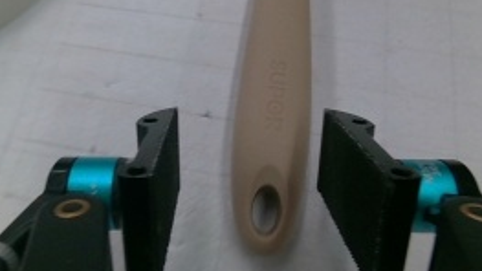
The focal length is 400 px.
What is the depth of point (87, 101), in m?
0.145
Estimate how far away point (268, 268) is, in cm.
12.1
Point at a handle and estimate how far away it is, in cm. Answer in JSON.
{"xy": [273, 99], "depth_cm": 12.5}
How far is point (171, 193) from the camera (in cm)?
9.0
